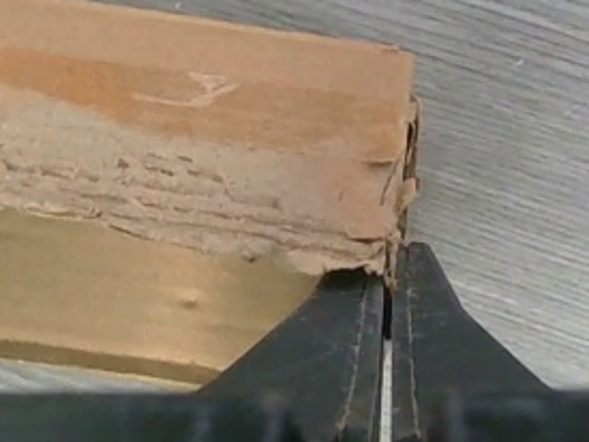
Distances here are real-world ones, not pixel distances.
measured distance the point at (345,434) to the point at (121,18) = 4.1 in
camera depth of the point at (345,434) = 2.7 in
viewer distance to the point at (121,18) = 6.0 in
the point at (118,361) depth = 6.5 in
